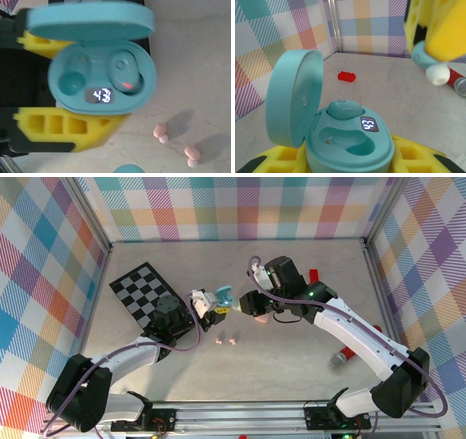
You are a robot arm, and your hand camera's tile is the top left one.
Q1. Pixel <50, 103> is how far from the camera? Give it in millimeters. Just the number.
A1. 195

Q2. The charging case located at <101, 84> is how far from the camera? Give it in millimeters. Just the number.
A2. 132

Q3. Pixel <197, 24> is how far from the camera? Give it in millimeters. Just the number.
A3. 354

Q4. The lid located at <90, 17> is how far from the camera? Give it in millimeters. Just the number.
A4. 99

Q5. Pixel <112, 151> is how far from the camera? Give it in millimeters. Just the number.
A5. 371

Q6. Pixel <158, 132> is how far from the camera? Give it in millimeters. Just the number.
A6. 328

